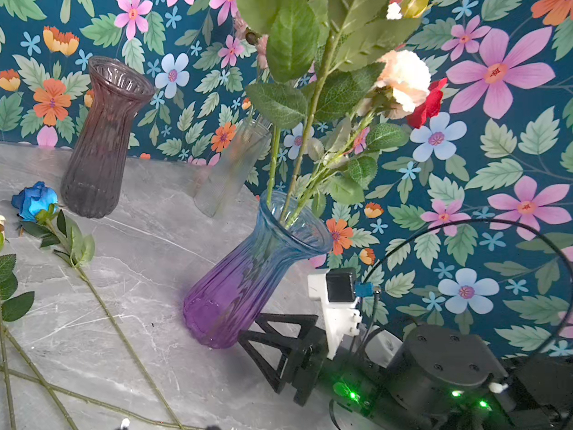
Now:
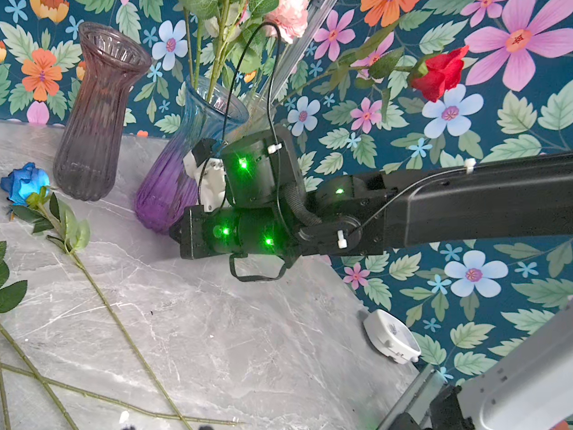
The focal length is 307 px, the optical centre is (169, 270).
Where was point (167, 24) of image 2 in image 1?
[169, 57]
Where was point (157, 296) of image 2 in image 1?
[158, 309]
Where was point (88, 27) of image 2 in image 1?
[96, 60]
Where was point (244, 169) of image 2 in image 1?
moved
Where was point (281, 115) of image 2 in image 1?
[277, 139]
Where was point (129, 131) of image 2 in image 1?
[132, 154]
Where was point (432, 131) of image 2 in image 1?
[420, 155]
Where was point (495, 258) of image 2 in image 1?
[486, 276]
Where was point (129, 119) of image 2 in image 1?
[132, 142]
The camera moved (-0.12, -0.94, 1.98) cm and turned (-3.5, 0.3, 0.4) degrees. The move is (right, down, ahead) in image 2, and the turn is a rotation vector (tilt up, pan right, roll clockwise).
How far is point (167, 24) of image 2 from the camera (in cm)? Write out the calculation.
Match in image 1: (169, 57)
Lens distortion: small, but non-square pixels can throw off triangulation
Estimated depth ≈ 60.6 cm
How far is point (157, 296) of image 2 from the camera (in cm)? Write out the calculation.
Match in image 1: (158, 309)
Lens distortion: small
Corrected for the turn = (158, 309) rotated by (3.5, -0.3, -0.4) degrees = (157, 290)
Disparity in y = 290 - 296 = -6 px, too small to triangulate
Estimated depth ≈ 46.6 cm
